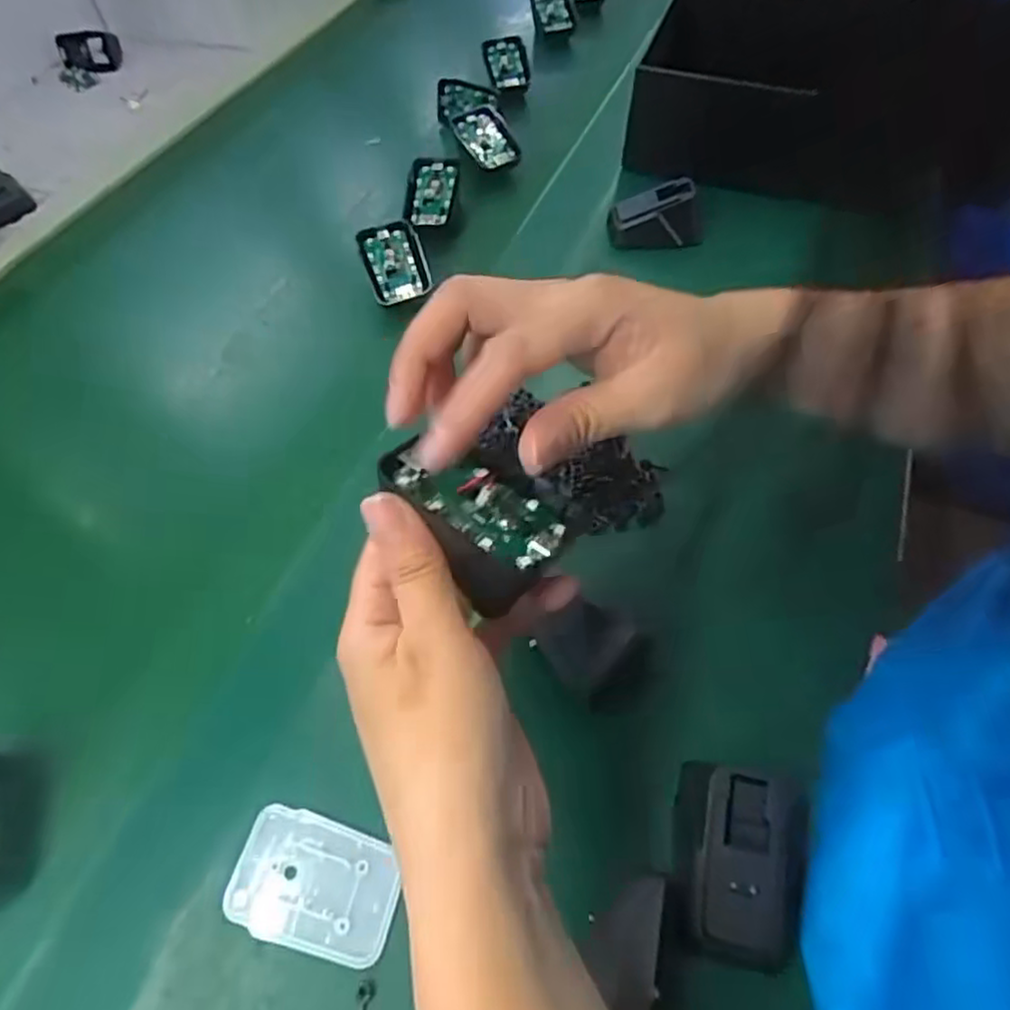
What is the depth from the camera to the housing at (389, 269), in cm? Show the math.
Edges: (382, 225), (409, 303)
Physical size across the line of sight ≈ 6.2 cm
Size in the image = √((409 - 382)² + (303 - 225)²) = 83 px
Focal length ≈ 690 px
Distance = focal length × physical size / size in the image = 690 × 6.2 / 83 = 51.5 cm
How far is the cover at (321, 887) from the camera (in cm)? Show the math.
Edges: (237, 859), (396, 912)
Physical size across the line of sight ≈ 7.0 cm
Size in the image = √((396 - 237)² + (912 - 859)²) = 168 px
Distance = focal length × physical size / size in the image = 690 × 7.0 / 168 = 28.8 cm
